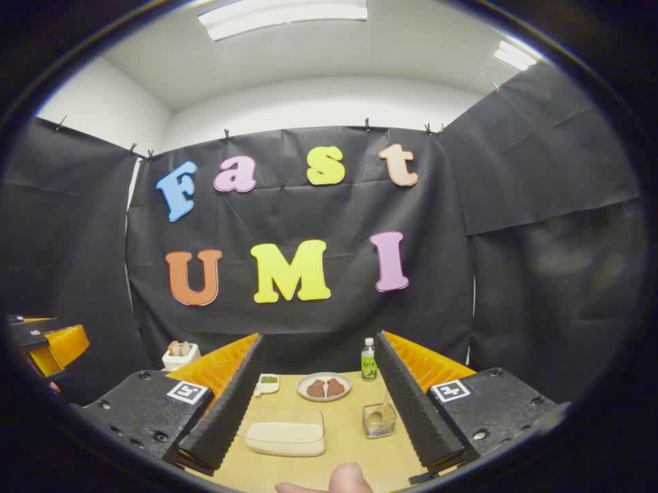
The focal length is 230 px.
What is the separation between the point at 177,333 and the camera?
835 mm

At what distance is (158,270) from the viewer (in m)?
0.88

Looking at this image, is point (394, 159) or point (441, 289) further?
point (394, 159)

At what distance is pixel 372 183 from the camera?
1.08 metres

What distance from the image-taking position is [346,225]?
1.05m

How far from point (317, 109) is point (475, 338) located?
1.96 meters

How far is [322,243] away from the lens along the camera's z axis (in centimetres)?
103.1

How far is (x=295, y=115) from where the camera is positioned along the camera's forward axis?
132.7 centimetres

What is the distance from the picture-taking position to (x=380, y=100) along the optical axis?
138.7cm

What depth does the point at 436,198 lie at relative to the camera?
1.06 metres

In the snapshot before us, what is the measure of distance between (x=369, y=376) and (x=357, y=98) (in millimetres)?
2055

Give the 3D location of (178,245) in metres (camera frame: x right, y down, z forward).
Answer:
(-0.758, -0.010, 0.920)

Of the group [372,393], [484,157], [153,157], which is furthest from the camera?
[153,157]

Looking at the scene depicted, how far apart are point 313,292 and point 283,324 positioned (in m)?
0.23

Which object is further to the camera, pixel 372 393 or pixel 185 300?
pixel 185 300

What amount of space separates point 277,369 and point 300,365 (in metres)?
0.12

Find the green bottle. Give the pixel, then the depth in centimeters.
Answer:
(367, 360), 69.1 centimeters

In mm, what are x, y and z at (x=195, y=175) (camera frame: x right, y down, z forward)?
(-736, -454, 992)
